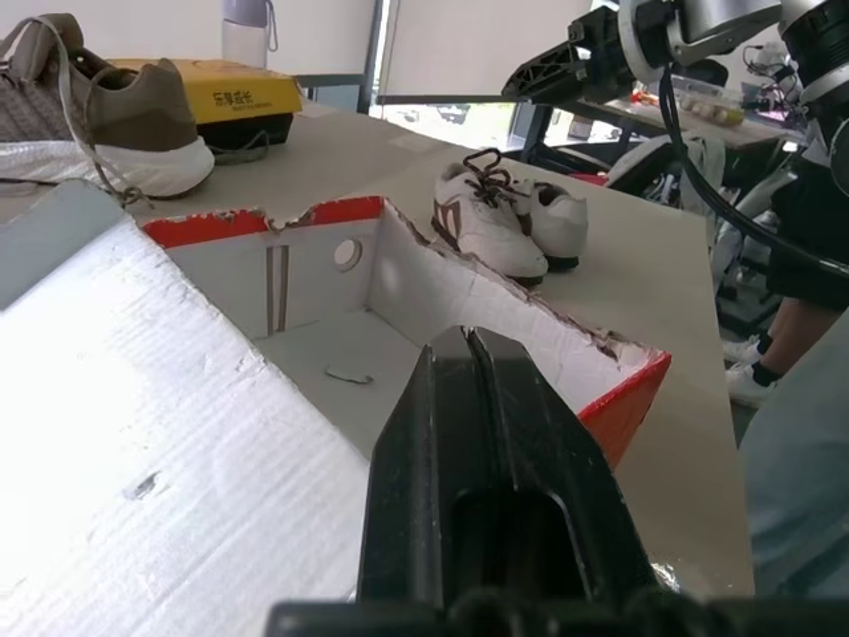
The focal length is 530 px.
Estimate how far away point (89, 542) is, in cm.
10.9
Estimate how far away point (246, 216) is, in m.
0.247
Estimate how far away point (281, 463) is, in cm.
11.6
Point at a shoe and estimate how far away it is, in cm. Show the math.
Pixel: (555, 218)
Edge pixels: (551, 185), (551, 270)
Size in the image = 270 - 185 = 85 px
Real size ~ 7.3 cm
Depth = focal length * real size / size in the image = 530 * 7.3 / 85 = 45.5 cm
